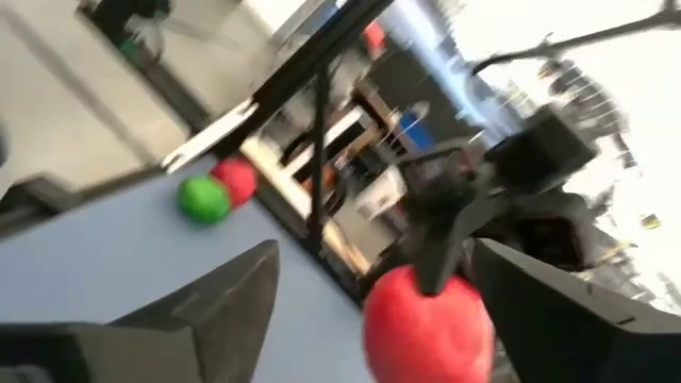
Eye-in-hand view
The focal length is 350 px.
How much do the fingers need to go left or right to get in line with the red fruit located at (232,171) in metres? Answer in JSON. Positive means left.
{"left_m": 0.156}
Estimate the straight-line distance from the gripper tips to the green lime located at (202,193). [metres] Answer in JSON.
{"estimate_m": 0.332}
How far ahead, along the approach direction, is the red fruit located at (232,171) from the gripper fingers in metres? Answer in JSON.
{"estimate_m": 0.346}
